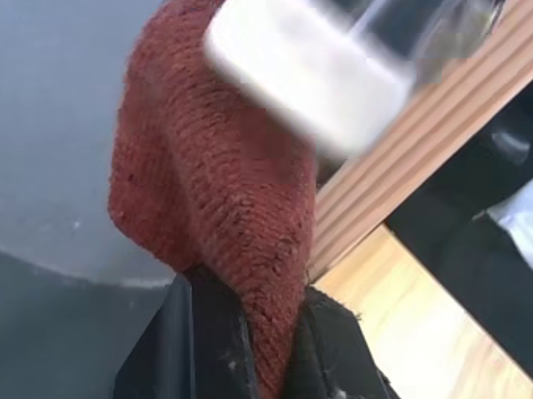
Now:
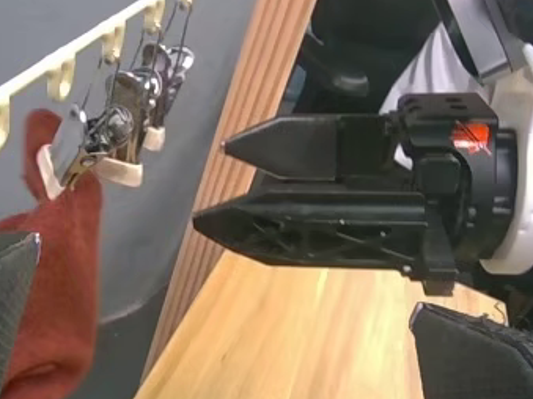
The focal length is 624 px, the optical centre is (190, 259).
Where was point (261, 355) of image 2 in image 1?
out of view
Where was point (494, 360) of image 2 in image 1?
on the gripper
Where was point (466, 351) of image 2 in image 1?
on the gripper
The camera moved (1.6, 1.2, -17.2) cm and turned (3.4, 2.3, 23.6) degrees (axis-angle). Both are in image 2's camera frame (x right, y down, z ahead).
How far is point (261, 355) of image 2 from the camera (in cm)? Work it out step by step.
Same point in image 1: out of view, so can't triangulate
Depth by eye ~ 43.2 cm
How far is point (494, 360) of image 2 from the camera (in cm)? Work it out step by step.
Same point in image 1: it moves with the camera, so can't triangulate
Depth by eye ~ 8.3 cm
